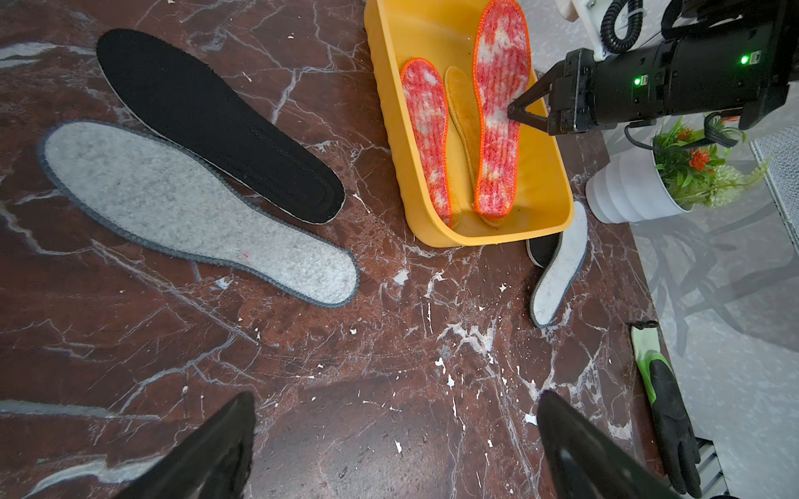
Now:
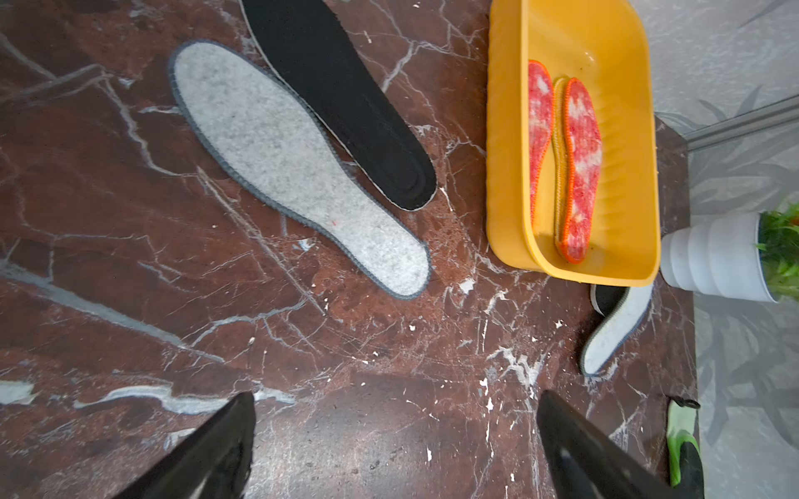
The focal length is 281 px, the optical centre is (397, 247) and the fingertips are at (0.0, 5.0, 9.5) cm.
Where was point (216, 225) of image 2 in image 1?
[124, 289]
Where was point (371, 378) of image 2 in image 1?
[321, 391]
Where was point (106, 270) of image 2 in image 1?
[9, 365]
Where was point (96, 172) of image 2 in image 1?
out of view
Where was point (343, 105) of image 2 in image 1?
[233, 144]
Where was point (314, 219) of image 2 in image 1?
[225, 257]
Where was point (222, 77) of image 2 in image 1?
[99, 150]
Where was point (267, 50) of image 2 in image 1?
[142, 113]
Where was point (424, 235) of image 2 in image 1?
[346, 242]
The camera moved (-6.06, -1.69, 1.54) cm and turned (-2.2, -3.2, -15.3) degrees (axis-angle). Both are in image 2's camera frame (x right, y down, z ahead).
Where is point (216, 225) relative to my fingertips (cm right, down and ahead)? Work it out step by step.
In image 1: (124, 289)
Lens distortion: small
With the camera's turn undone = (124, 289) rotated by (2.2, 3.2, 15.3) degrees = (153, 209)
Shift in x = 153 - 216 = -63 px
Pixels from centre = 153 - 397 = -244 px
Depth = (focal length * move right - pixels from centre * move ahead) / shift = (281 * (-6.06) - (-244) * 1.54) / (-63) = (-1702.86 - (-375.76)) / (-63) = -1327.1 / (-63) = 21.1 cm
Right of the camera = (x - centre x) * depth / focal length = (216 - 397) * 21.1 / 281 = -13.6 cm
Down from the camera = (y - centre y) * depth / focal length = (225 - 247) * 21.1 / 281 = -1.7 cm
Offset = (right, down, depth) - fingertips = (-13.6, -1.7, 21.1) - (0.0, 5.0, 9.5) = (-13.6, -6.7, 11.6) cm
Would the fingertips close on that exact spot? no
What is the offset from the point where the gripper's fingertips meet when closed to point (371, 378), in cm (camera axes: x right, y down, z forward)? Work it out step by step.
In image 1: (321, 391)
Lens distortion: small
With the camera's turn undone = (321, 391) rotated by (2.2, 3.2, 15.3) degrees = (306, 353)
Shift in x = 306 - 371 = -65 px
Pixels from centre = 306 - 397 = -91 px
Depth = (focal length * move right - pixels from centre * move ahead) / shift = (281 * (-6.06) - (-91) * 1.54) / (-65) = (-1702.86 - (-140.14)) / (-65) = -1562.72 / (-65) = 24.0 cm
Right of the camera ≈ -2.2 cm
Down from the camera ≈ 10.5 cm
Offset = (right, down, depth) - fingertips = (-2.2, 10.5, 24.0) - (0.0, 5.0, 9.5) = (-2.2, 5.5, 14.5) cm
Would the fingertips close on that exact spot? no
